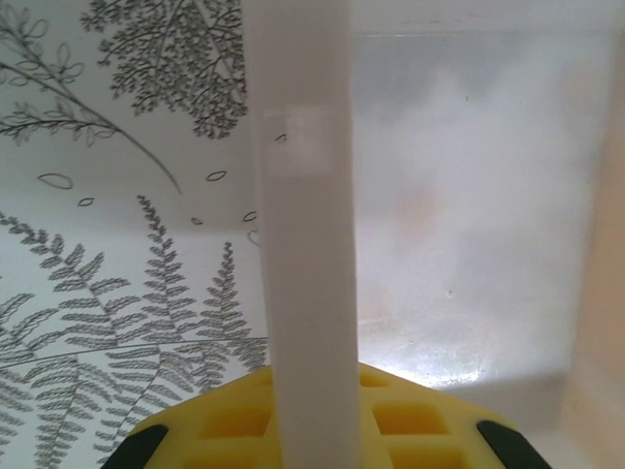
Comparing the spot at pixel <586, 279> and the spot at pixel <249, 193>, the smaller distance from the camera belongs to the spot at pixel <249, 193>.
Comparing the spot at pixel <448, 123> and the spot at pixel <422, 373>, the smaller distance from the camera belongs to the spot at pixel <448, 123>.
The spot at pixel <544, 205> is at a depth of 131 millimetres.
